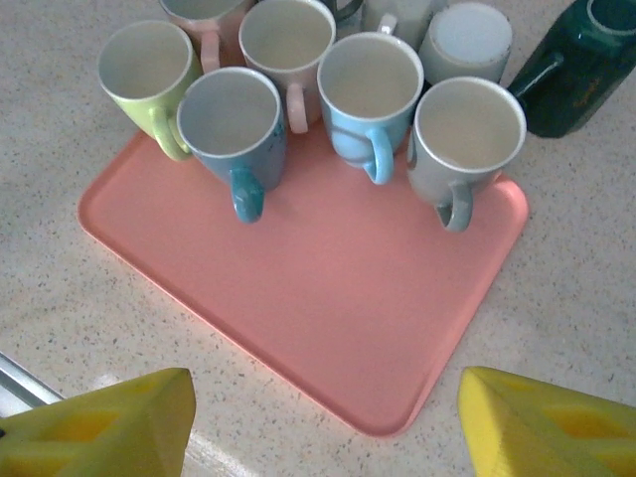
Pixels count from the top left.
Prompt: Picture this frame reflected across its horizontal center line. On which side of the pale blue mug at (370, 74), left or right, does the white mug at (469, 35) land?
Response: Right

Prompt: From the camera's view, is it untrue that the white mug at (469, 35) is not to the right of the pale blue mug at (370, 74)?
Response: Yes

